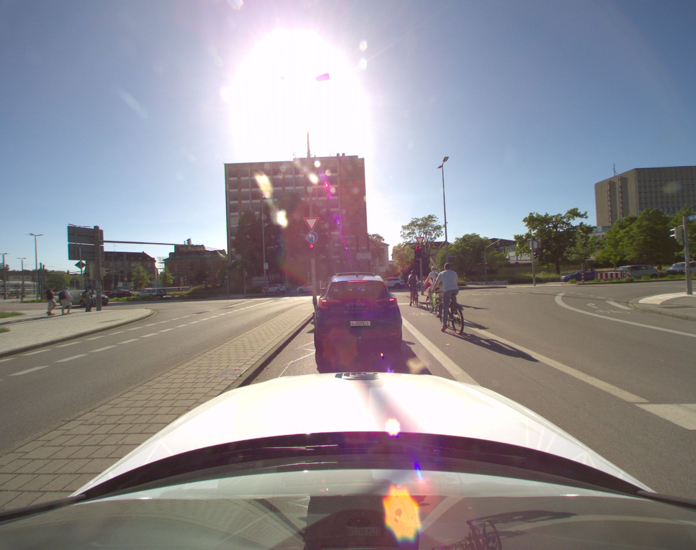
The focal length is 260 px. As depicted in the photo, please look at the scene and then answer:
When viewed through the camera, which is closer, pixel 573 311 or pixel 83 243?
pixel 573 311

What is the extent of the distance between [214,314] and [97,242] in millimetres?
14631

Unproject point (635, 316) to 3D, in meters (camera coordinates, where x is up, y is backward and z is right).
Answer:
(-1.36, -8.33, 9.03)

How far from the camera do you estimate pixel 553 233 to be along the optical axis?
43.3 m

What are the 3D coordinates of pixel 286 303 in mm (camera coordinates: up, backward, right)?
(-1822, -16157, -4086)

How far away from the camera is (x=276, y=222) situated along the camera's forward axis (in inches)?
2035

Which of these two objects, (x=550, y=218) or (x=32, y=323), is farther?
(x=550, y=218)

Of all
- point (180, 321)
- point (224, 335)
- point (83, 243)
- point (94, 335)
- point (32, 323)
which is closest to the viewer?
point (224, 335)

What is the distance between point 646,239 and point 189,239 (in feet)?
233

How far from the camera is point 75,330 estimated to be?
9253 millimetres

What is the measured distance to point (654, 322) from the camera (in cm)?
737

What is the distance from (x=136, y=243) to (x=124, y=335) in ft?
59.9

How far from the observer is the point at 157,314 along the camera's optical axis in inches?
563

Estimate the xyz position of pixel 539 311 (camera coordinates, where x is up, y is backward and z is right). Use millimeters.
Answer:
(-1423, -9915, 7115)

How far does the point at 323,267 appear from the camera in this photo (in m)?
55.3

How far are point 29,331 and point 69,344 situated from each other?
5846 mm

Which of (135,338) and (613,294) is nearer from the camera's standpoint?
(135,338)

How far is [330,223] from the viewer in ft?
183

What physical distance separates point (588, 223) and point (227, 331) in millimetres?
56362

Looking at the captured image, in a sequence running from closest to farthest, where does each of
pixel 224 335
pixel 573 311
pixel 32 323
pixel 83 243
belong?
pixel 224 335
pixel 573 311
pixel 32 323
pixel 83 243

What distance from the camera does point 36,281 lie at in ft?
189

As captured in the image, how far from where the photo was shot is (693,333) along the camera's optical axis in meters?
6.14

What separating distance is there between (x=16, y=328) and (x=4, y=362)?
9257 mm
